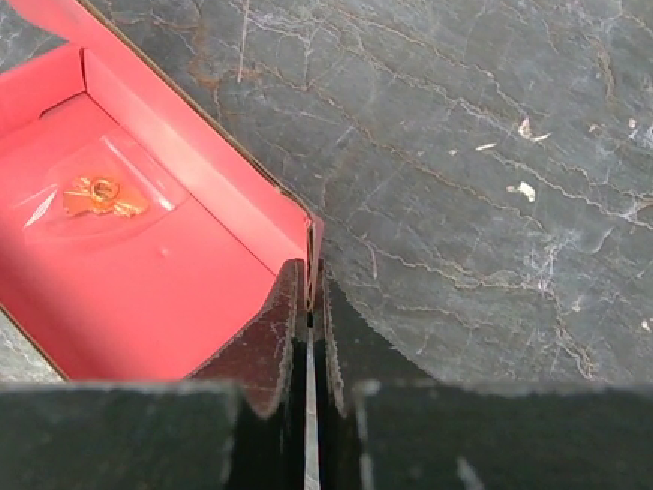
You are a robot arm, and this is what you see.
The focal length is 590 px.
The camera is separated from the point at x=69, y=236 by 8.4 in.
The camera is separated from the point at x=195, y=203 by 8.8 in.
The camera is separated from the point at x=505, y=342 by 8.5 in.
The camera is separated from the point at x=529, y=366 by 8.5 in.
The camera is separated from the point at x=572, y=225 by 8.8 in.
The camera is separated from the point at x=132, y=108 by 8.4 in.
